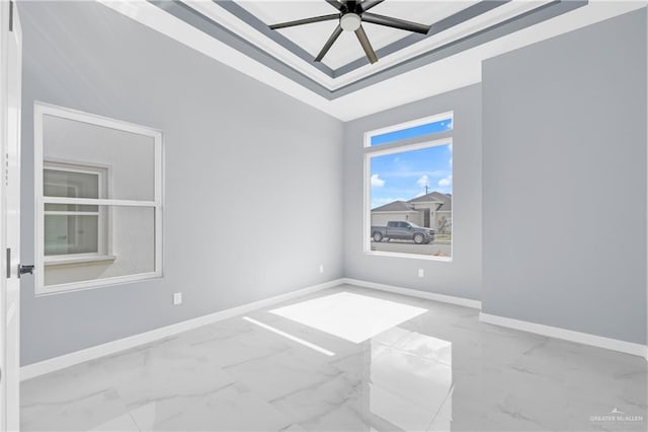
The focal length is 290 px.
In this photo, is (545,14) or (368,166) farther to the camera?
(368,166)

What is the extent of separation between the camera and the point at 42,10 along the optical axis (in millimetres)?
2291

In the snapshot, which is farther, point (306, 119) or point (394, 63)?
point (306, 119)

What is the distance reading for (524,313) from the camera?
3205mm

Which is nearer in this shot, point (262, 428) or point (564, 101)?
point (262, 428)

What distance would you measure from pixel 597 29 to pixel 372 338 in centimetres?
375

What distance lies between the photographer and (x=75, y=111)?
2465 millimetres

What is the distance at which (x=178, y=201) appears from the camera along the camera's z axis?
312 centimetres

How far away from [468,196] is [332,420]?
3.38 meters

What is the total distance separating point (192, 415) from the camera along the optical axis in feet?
5.94

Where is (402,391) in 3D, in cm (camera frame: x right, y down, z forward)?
(55, 124, 206)

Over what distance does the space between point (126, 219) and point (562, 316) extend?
452 cm

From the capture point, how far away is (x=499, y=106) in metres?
3.40

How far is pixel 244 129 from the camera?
12.4 feet

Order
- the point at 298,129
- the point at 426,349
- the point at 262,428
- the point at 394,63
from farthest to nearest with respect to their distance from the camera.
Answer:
the point at 298,129
the point at 394,63
the point at 426,349
the point at 262,428

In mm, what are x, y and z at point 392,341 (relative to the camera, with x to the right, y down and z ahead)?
(679, 1243, 2912)

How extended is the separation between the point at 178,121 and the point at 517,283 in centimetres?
411

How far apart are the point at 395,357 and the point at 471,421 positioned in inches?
33.5

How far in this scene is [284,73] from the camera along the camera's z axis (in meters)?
3.82

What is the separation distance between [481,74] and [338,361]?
369 centimetres

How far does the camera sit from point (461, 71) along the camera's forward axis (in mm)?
3688

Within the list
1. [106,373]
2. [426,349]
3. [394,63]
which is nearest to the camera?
[106,373]

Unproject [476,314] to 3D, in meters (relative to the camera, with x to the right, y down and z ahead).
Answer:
(1.91, 1.24, 3.67)
